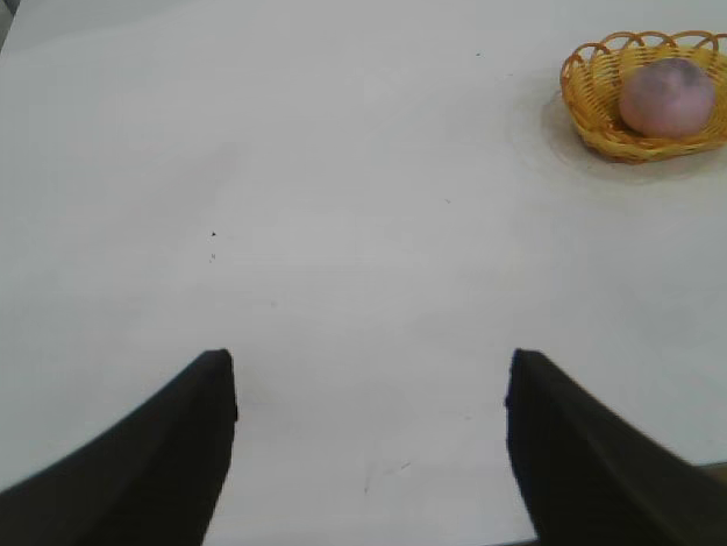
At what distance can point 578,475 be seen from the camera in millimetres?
88

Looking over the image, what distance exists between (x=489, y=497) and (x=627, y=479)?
0.280 m

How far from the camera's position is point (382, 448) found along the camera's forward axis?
0.356 meters

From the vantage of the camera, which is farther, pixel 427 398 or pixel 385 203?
pixel 385 203

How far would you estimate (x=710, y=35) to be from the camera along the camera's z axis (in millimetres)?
507

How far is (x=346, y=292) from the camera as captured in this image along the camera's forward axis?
1.368 ft

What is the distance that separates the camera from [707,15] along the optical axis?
1.870ft

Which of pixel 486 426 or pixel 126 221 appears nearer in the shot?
pixel 486 426

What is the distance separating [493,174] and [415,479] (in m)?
0.242

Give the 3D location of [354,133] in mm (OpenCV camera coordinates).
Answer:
(-8, -118, 506)

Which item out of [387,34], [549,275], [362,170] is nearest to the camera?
[549,275]

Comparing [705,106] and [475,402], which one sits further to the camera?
[705,106]

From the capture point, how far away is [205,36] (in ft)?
1.936

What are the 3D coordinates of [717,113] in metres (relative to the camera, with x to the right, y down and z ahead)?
(0.275, -0.124, 0.465)

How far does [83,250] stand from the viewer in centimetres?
44.7

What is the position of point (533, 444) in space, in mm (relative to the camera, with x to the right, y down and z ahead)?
(30, 30, 107)

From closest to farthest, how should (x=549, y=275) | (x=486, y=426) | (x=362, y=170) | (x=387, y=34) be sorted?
(x=486, y=426)
(x=549, y=275)
(x=362, y=170)
(x=387, y=34)

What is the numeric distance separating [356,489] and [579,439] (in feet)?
0.908

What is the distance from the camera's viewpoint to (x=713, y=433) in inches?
13.78

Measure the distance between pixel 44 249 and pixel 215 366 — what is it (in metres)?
0.400

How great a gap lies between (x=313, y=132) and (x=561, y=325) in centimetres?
25.8

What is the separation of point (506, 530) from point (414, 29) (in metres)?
0.455

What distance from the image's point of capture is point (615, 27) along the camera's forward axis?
1.860 ft
